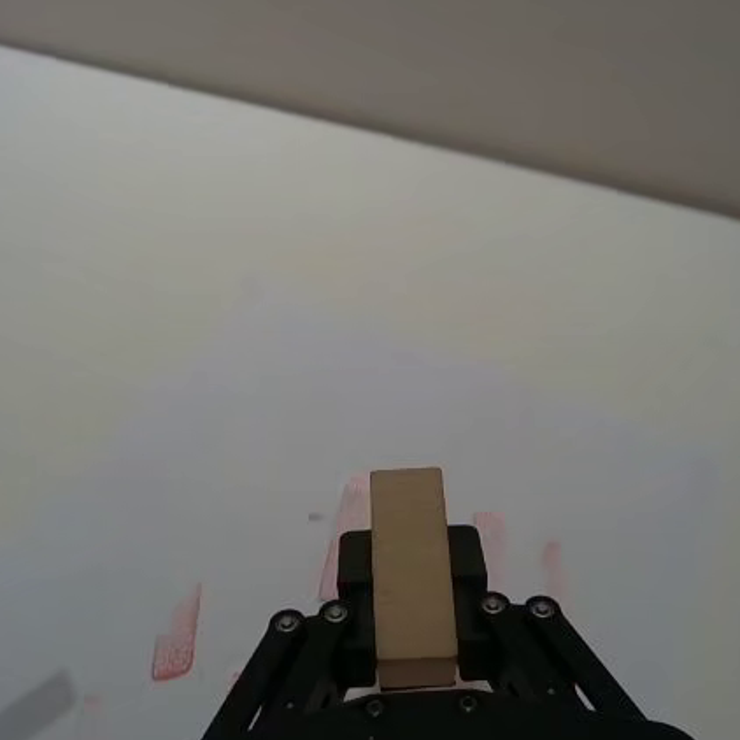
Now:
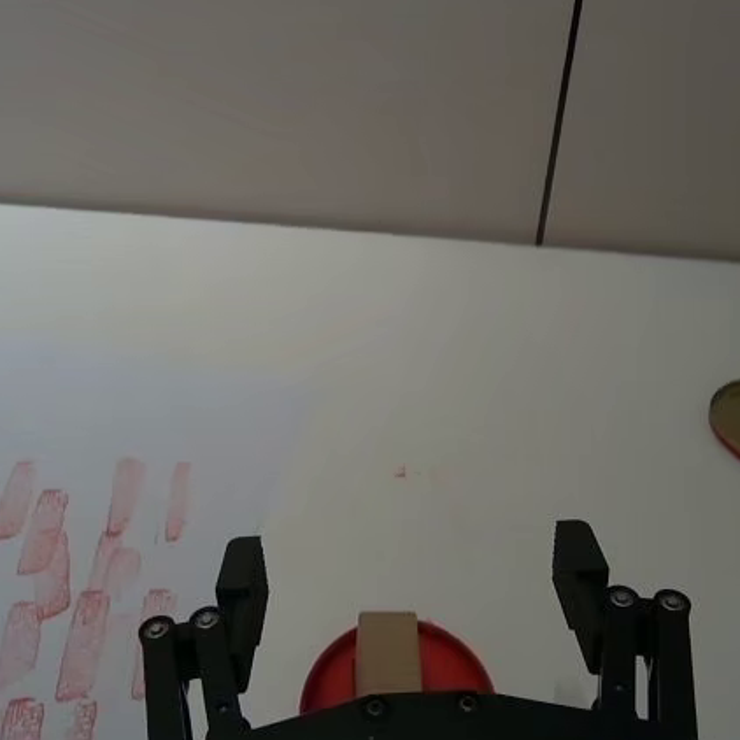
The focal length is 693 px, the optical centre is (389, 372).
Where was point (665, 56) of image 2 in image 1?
out of view
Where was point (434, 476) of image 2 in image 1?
out of view
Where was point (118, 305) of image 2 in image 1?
[443, 303]
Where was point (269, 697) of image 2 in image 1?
out of view
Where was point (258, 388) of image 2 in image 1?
[623, 459]
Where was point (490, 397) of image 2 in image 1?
out of view
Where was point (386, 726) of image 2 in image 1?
on the gripper
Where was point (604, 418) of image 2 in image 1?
out of view
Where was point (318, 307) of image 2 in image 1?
[693, 351]
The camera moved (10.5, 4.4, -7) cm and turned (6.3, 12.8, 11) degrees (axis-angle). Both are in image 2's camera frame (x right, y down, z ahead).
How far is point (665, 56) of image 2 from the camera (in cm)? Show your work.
In image 1: out of view, so can't triangulate
Depth by eye: about 38.9 cm
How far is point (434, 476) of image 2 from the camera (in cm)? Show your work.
In image 1: out of view, so can't triangulate
Depth by eye: about 31.5 cm
